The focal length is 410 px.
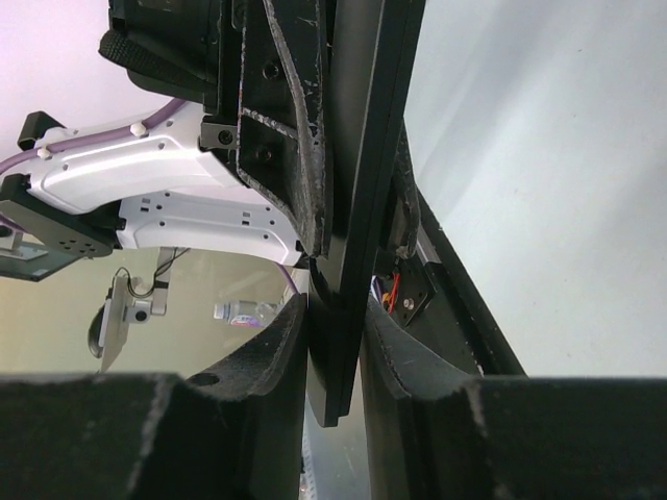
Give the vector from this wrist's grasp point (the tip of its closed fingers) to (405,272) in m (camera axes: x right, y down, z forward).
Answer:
(0.087, 0.008, 0.367)

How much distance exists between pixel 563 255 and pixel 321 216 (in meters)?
0.296

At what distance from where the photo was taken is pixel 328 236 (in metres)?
0.096

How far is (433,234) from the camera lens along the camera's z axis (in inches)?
19.93

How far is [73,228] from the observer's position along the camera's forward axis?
36.5cm

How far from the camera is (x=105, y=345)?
0.695 meters

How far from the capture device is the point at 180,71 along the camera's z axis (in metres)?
0.213

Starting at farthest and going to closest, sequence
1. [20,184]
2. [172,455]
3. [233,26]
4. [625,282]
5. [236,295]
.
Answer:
1. [236,295]
2. [20,184]
3. [625,282]
4. [233,26]
5. [172,455]

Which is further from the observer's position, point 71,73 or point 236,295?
point 236,295

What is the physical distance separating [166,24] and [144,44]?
1.5 centimetres

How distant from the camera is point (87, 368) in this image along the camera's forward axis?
1.465 meters

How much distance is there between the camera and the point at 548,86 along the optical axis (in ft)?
1.177

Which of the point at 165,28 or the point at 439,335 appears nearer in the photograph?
the point at 165,28

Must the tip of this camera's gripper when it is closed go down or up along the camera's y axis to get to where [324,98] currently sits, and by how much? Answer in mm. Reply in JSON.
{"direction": "up", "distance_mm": 56}

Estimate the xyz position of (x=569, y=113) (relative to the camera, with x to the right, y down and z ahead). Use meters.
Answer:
(0.193, -0.116, 0.335)

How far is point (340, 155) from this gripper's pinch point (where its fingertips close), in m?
0.066

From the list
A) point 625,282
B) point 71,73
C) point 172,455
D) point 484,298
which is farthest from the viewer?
point 71,73

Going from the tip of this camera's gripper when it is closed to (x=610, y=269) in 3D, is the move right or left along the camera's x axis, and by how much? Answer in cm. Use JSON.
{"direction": "right", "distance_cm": 19.5}

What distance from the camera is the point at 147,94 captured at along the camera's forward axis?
0.662 metres

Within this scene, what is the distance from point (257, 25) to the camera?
5.40 inches

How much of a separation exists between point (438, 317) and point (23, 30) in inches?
26.97

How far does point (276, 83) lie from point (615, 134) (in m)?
0.273

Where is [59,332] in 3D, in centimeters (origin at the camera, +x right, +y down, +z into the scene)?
(-92.4, 26.6, 133.9)

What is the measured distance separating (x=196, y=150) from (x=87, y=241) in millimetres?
183

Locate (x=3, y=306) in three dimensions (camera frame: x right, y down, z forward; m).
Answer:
(-1.014, 0.164, 1.221)

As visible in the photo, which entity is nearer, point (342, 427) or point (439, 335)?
point (439, 335)

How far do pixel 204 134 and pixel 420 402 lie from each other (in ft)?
0.488
